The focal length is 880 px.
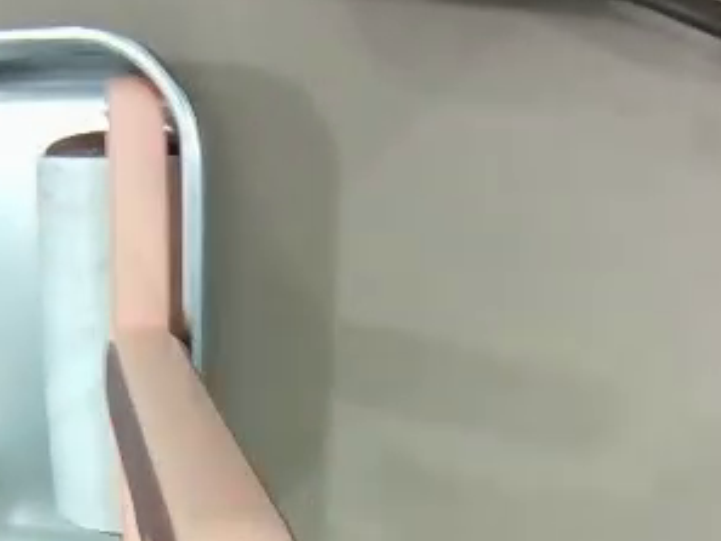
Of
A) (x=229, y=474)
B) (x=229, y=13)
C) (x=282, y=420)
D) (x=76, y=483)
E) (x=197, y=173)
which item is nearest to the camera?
(x=229, y=474)

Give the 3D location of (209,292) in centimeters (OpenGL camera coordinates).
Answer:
(-4.4, -0.6, -25.7)

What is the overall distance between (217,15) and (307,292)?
84mm

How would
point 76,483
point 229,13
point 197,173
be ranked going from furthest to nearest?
point 229,13, point 76,483, point 197,173

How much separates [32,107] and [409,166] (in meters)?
0.111

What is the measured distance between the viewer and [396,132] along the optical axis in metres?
0.245

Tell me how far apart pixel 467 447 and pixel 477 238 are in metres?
0.063

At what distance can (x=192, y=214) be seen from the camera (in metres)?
0.197

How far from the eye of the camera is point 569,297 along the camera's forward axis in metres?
0.250

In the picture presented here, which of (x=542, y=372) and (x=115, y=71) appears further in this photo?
(x=542, y=372)

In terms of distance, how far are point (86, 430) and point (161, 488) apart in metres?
0.107

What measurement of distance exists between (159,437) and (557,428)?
0.154 m

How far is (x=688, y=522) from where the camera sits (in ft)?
0.850

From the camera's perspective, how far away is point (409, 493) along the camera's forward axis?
0.864 ft

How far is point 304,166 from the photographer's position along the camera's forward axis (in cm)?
24.8

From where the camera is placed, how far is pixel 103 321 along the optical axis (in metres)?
0.207

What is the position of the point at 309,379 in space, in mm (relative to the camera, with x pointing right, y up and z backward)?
(-15, -32, -259)

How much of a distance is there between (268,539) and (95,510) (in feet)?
0.428

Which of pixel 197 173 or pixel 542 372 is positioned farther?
pixel 542 372

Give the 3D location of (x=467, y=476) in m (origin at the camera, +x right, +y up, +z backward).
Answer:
(0.033, -0.062, -0.261)

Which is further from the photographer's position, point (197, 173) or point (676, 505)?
point (676, 505)

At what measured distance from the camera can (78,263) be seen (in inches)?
8.15

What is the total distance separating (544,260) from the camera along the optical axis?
24.9 centimetres
